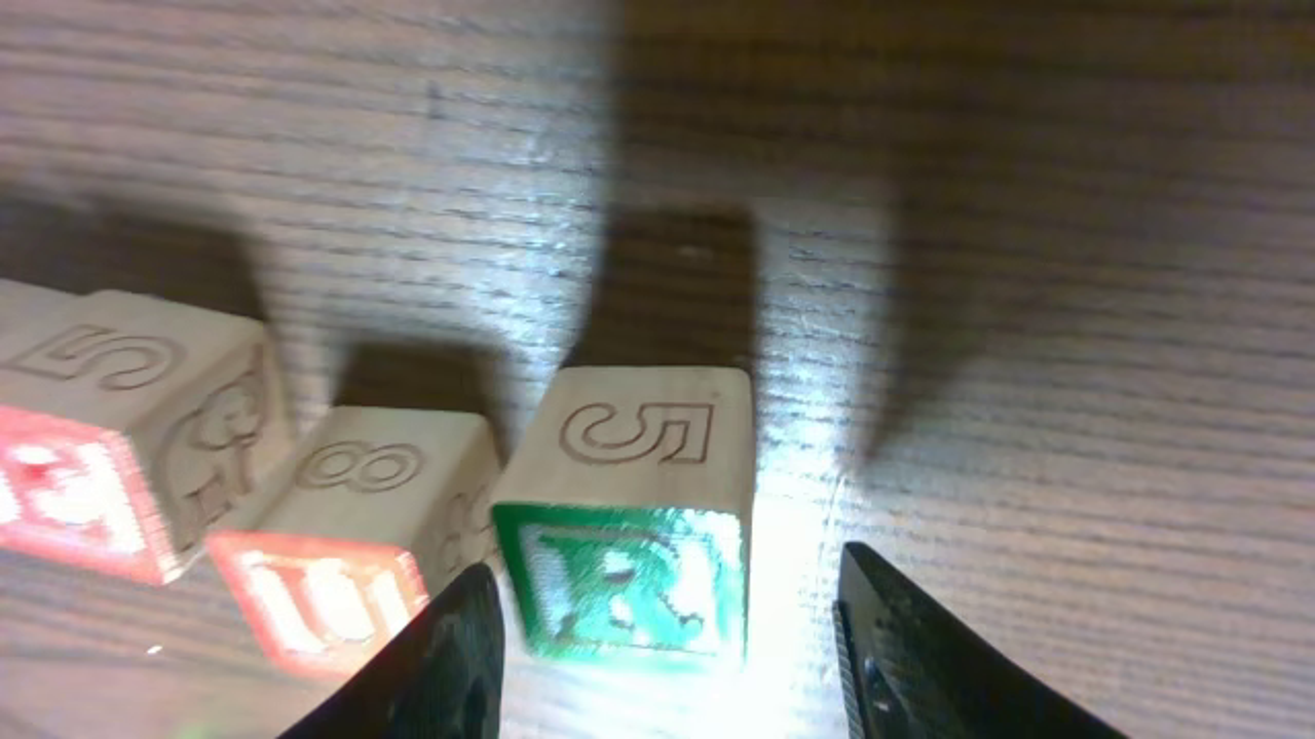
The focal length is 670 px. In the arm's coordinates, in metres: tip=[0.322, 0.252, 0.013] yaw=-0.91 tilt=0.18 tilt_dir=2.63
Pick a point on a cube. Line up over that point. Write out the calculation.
Cube: at (144, 411)
Where the gripper would land: (649, 610)
Offset right in the image ≈ -0.066 m
Offset up in the image ≈ 0.029 m
Image right, in the arm's axes = (cos(yaw), sin(yaw)) = (cos(-0.91), sin(-0.91)) = (0.614, -0.790)
Image up, in the arm's axes = (-sin(yaw), cos(yaw)) = (0.790, 0.614)
Move = offset right * image right + offset up * image up = -0.066 * (0.614, -0.790) + 0.029 * (0.790, 0.614) = (-0.018, 0.070) m
Goal = tip + move = (0.322, 0.252) + (-0.018, 0.070) = (0.304, 0.322) m
Length of the move = sqrt((-0.018)^2 + 0.070^2) = 0.072 m
Already lined up (within 0.02 m)? 0.072 >= 0.02, so no
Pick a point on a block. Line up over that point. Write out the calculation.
Block: at (623, 493)
Where the gripper would land: (649, 610)
Offset right in the image ≈ -0.002 m
Offset up in the image ≈ 0.027 m
Image right, in the arm's axes = (cos(yaw), sin(yaw)) = (cos(-0.91), sin(-0.91)) = (0.614, -0.790)
Image up, in the arm's axes = (-sin(yaw), cos(yaw)) = (0.790, 0.614)
Move = offset right * image right + offset up * image up = -0.002 * (0.614, -0.790) + 0.027 * (0.790, 0.614) = (0.020, 0.018) m
Goal = tip + move = (0.322, 0.252) + (0.020, 0.018) = (0.342, 0.270) m
Length of the move = sqrt(0.020^2 + 0.018^2) = 0.027 m
Already lined up (within 0.02 m)? 0.027 >= 0.02, so no
